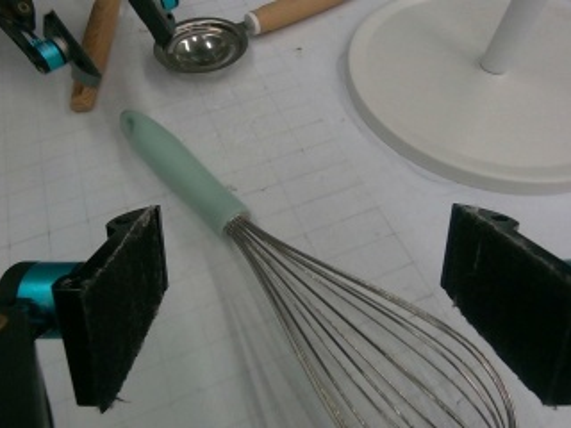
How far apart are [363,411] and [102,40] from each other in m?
0.309

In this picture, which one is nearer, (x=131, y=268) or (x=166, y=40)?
(x=131, y=268)

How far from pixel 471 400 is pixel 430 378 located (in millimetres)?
19

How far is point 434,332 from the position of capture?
0.199 meters

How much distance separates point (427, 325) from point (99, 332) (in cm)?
17.3

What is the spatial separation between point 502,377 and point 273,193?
0.152 meters

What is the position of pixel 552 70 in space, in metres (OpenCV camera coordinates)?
(0.190, -0.103, 0.285)

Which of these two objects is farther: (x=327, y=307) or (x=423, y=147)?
(x=423, y=147)

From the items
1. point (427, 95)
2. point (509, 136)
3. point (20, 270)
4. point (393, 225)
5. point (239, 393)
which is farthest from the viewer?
point (427, 95)

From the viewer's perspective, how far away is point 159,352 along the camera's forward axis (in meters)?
0.191

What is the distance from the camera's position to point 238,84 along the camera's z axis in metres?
0.292

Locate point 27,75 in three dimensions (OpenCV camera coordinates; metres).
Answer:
(-0.207, -0.111, 0.298)

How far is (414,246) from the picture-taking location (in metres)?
0.223

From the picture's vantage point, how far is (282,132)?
267mm

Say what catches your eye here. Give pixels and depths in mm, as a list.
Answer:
- ladle (200, 45): 302 mm

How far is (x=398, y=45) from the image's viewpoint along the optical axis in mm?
301

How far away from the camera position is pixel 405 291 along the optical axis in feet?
0.688

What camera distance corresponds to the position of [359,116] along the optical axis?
0.275m
